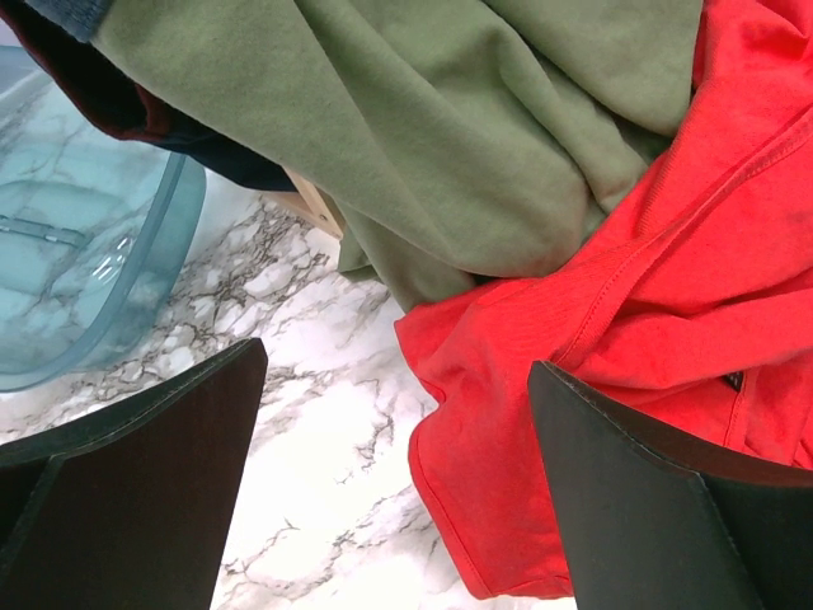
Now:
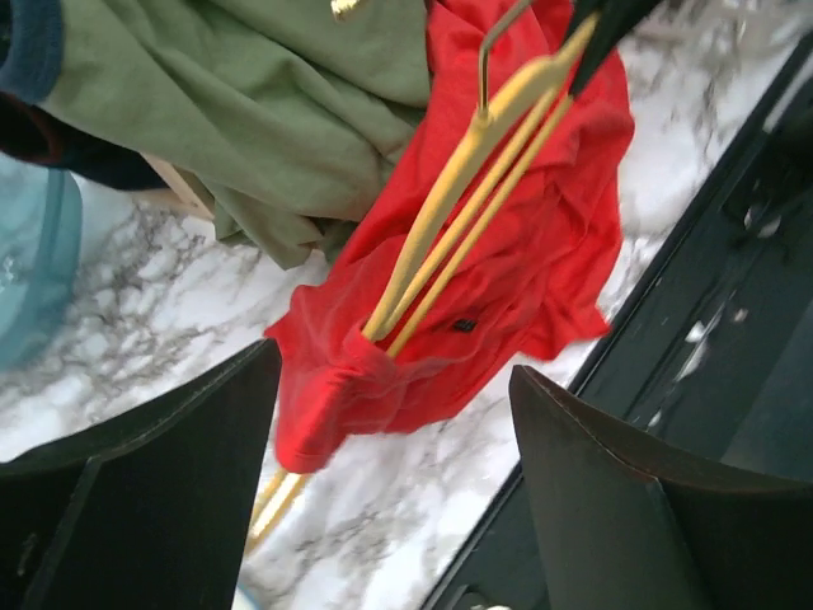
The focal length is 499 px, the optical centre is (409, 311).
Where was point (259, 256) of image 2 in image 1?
[387, 296]
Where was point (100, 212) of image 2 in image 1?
[223, 205]
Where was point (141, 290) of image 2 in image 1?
[243, 306]
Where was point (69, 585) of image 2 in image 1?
on the gripper
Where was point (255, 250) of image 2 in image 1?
[384, 289]
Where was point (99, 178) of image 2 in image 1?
[218, 166]
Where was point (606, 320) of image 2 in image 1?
out of view
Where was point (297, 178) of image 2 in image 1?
[470, 215]
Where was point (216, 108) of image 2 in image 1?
[372, 89]
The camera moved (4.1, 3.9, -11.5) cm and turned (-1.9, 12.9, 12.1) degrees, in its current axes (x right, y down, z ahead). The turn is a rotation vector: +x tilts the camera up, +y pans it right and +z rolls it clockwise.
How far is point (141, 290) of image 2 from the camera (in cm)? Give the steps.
In image 1: (243, 306)
Lens distortion: small
With the camera's turn undone = (243, 306) rotated by (1.9, -12.9, -12.1) degrees = (108, 340)
Parallax in y = 340 - 290 = 50 px
Pixels from centre = 340 - 311 = 29 px
Depth = (focal length * move down - pixels from centre * move ahead) / parallax = (499 * 3.9 - 29 * (-11.5)) / 50 = (1946.1 - (-333.5)) / 50 = 2279.6 / 50 = 45.6 cm
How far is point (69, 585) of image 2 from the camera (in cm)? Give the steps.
In image 1: it moves with the camera, so can't triangulate
Depth by eye ≈ 6.1 cm
